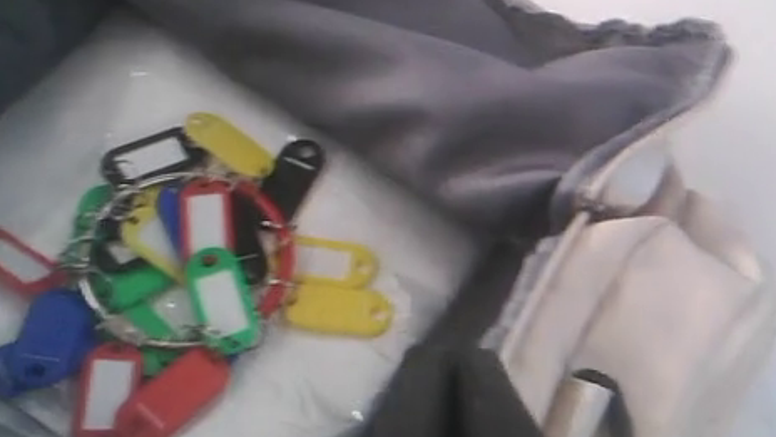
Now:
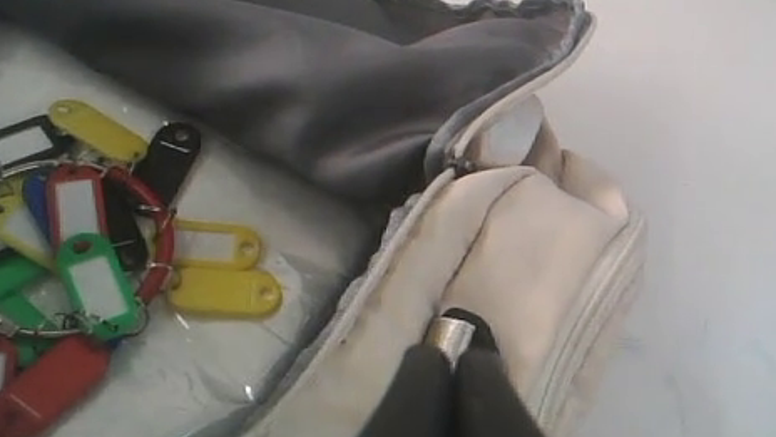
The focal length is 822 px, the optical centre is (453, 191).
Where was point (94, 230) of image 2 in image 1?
[221, 244]
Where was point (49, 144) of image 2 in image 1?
[183, 156]
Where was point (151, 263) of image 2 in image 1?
[271, 279]
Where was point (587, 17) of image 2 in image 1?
[728, 51]
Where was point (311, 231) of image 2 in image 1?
[427, 254]
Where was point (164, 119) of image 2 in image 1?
[292, 134]
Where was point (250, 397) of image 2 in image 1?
[357, 417]
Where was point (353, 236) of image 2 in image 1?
[465, 260]
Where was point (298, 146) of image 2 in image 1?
[422, 169]
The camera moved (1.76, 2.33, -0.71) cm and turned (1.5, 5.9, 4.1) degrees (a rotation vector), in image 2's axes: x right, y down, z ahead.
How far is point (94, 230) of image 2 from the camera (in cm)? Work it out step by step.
Same point in image 1: (221, 244)
Lens distortion: small
Corrected for the turn = (221, 244) rotated by (-1.5, -5.9, -4.1) degrees = (131, 288)
Parallax in y = 288 - 230 = 58 px
Pixels from centre = 288 - 191 = 97 px
Depth = (focal length × move down - pixels from centre × move ahead) / parallax = (822 × 2.33 - 97 × (-0.71)) / 58 = (1915.26 - (-68.87)) / 58 = 1984.13 / 58 = 34.2 cm
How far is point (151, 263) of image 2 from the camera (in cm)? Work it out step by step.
Same point in image 1: (271, 279)
Lens distortion: small
Corrected for the turn = (271, 279) rotated by (-1.5, -5.9, -4.1) degrees = (187, 320)
Parallax in y = 320 - 263 = 57 px
Pixels from centre = 320 - 191 = 129 px
Depth = (focal length × move down - pixels from centre × move ahead) / parallax = (822 × 2.33 - 129 × (-0.71)) / 57 = (1915.26 - (-91.59)) / 57 = 2006.85 / 57 = 35.2 cm
